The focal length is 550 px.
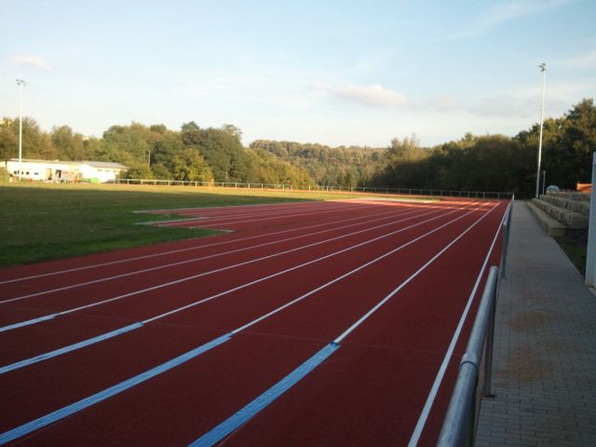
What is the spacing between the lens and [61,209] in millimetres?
26312

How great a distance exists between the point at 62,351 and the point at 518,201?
6290cm

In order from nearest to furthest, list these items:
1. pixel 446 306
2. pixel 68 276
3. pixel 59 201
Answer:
pixel 446 306 < pixel 68 276 < pixel 59 201

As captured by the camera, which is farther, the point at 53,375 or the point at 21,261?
the point at 21,261

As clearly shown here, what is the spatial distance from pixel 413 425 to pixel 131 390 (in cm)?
253

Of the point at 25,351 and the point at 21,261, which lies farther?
the point at 21,261

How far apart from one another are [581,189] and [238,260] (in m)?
34.7

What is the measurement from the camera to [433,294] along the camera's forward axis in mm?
9680

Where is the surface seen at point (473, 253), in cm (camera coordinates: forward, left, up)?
(1571, -506, -87)

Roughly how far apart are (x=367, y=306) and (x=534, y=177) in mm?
64119

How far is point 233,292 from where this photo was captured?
9344 mm

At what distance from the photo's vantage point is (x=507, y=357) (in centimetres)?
631

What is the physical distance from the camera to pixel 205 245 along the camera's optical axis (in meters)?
15.9

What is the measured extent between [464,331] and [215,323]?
337 centimetres

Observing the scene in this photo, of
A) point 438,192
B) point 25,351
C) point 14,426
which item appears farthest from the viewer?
point 438,192

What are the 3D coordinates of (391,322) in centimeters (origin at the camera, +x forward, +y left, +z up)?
(769, -132, -140)

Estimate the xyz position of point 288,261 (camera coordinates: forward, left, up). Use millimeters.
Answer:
(13172, 236, -911)

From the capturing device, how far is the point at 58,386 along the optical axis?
5.10 metres

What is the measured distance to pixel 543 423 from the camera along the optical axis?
4570mm

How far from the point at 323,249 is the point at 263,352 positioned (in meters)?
9.56

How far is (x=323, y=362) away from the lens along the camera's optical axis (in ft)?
19.4

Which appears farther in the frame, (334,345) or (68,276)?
(68,276)

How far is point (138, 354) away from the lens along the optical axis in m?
6.05
